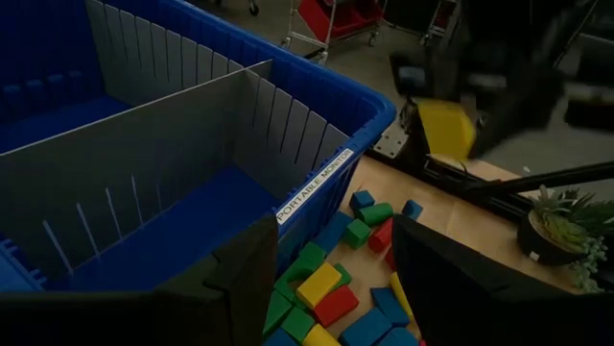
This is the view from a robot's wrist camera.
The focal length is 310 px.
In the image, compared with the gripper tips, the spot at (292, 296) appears lower.
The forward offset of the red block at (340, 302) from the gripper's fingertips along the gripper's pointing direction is 22.3cm.
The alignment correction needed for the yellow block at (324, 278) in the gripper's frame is 0.9cm right and 20.9cm down.
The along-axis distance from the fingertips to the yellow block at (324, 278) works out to 23.9cm.
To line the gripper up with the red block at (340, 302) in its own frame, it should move 2.9cm right and 23.3cm down.
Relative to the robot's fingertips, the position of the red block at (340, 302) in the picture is lower.
